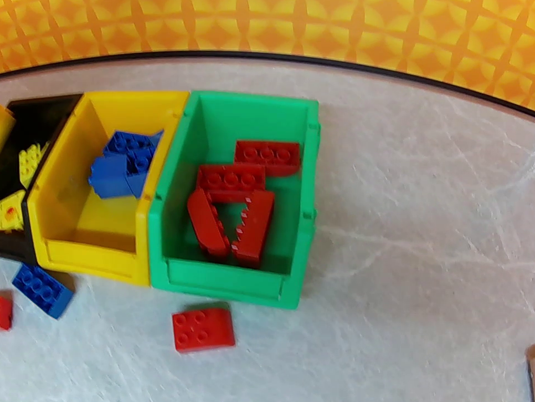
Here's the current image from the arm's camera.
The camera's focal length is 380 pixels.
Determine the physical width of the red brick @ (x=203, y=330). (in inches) 1.4 in
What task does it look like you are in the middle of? It looks like toy bricks are being sorted by colour into bins.
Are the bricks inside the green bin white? No, the bricks inside the green bin are red.
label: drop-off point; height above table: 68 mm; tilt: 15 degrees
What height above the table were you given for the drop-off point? 68 mm
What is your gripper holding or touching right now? No gripper is visible in this view, so I can't see it holding or touching anything.
